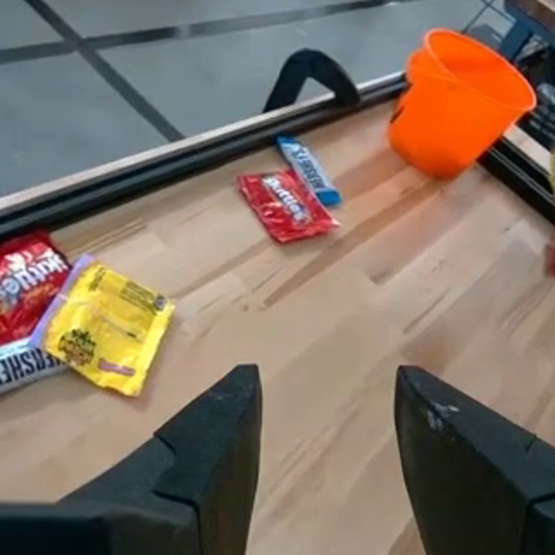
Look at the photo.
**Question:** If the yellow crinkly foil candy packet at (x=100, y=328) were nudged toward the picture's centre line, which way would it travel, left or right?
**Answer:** right

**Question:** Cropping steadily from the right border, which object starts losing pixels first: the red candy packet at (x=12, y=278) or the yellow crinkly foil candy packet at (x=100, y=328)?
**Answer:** the yellow crinkly foil candy packet

